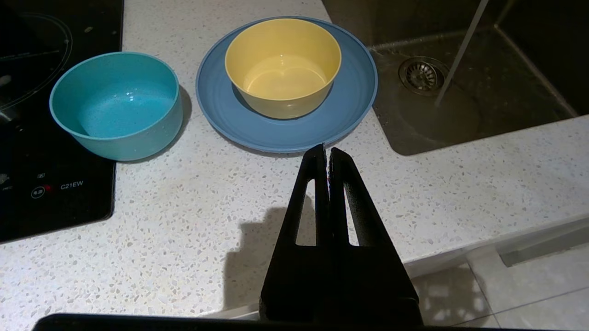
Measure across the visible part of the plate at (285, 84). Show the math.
Physical size ≈ 20.1 cm
Endpoints: (196, 84), (377, 84)
Size in pixels = 377 - 196 = 181 px
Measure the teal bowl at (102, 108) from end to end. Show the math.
Physical size ≈ 11.7 cm
Endpoints: (52, 115), (180, 99)
Size in pixels = sqrt((180 - 52)^2 + (115 - 99)^2) = 129 px
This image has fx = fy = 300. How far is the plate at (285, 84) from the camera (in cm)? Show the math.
Distance = focal length * physical size / size in pixels = 300 * 20.1 / 181 = 33.3 cm
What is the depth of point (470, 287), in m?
0.951
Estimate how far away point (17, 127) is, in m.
0.336
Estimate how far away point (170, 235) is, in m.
0.286
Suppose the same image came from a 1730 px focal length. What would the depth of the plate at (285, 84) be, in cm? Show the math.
Distance = focal length * physical size / size in pixels = 1730 * 20.1 / 181 = 192.1 cm
